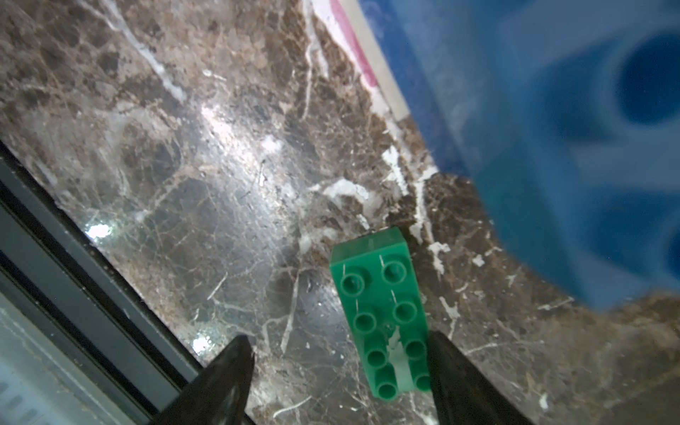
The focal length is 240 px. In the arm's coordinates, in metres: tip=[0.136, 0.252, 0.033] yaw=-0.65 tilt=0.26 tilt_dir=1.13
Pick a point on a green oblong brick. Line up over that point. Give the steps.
Green oblong brick: pixel (382, 319)
Spot straight below the gripper: (343, 309)
Error right in the picture ≈ 0.017 m
Error up in the picture ≈ 0.011 m, ignoring height (the point only appears below the landing spot because of the viewpoint)
Picture right, in the arm's axes = (cos(yaw), sin(yaw)) = (cos(-0.65), sin(-0.65)) = (0.796, -0.605)
Picture up, in the arm's axes = (-sin(yaw), cos(yaw)) = (0.605, 0.796)
Move = error right · picture right + error up · picture up = 0.017 · (0.796, -0.605) + 0.011 · (0.605, 0.796) = (0.020, -0.002) m
New position = tip + move = (0.136, 0.252) + (0.020, -0.002) = (0.156, 0.250) m
Distance to move = √(0.020² + (-0.002)²) = 0.02010 m
Lined up before the move (within 0.02 m)? 0.02010 ≥ 0.02, so no
